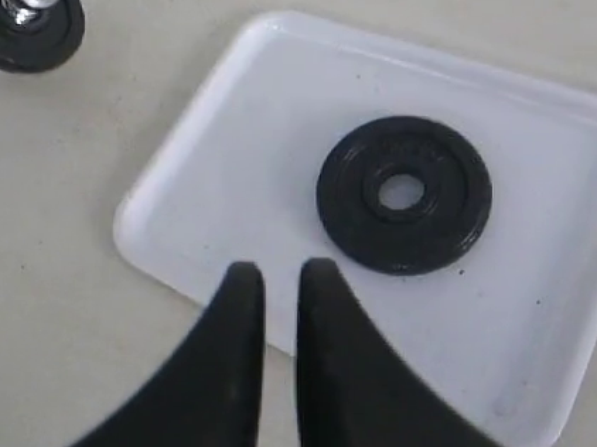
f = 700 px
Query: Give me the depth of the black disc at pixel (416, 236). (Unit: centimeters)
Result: 35.8 centimeters
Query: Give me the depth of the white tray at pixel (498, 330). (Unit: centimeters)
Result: 33.7 centimeters
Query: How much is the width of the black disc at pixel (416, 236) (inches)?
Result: 3.6 inches
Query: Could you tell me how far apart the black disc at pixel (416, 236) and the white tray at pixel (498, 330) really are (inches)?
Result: 2.3 inches
